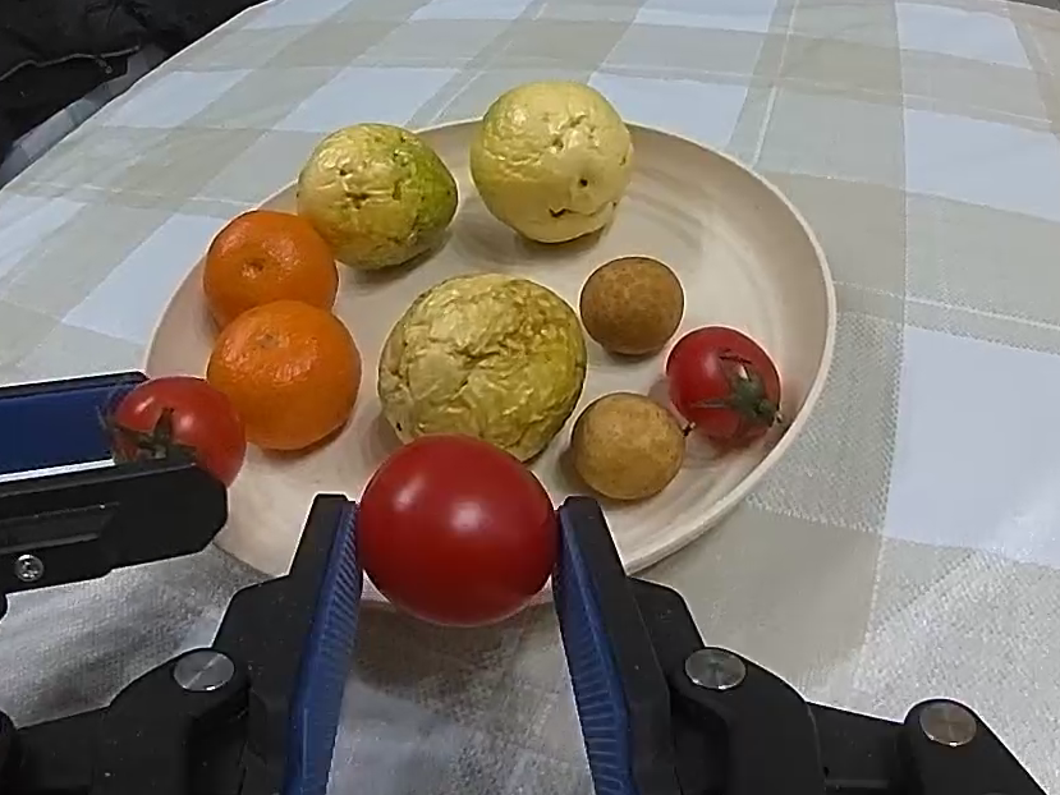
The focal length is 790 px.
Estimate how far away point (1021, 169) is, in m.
0.27
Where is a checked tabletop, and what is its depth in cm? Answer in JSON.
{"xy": [1056, 280], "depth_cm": 21.8}
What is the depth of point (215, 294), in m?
0.24
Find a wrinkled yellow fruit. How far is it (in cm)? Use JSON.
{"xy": [482, 363], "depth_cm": 18.2}
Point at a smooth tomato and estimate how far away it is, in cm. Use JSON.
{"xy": [454, 529], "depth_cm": 11.3}
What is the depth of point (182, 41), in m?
0.91
